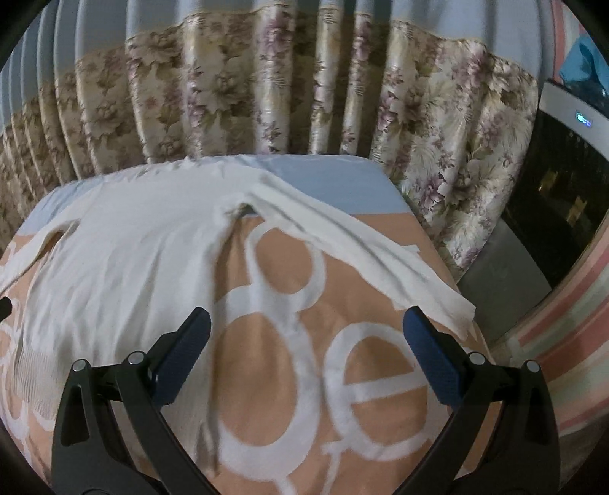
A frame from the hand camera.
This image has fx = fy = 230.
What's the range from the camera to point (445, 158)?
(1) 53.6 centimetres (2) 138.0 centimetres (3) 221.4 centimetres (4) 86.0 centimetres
1
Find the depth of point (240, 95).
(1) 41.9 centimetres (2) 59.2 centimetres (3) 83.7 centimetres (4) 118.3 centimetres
2
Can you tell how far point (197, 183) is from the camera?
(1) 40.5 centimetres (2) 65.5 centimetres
1
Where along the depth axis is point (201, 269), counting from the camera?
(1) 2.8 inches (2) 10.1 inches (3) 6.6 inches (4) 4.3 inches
2
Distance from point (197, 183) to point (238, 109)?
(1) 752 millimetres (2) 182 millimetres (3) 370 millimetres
3
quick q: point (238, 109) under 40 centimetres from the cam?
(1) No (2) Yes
1
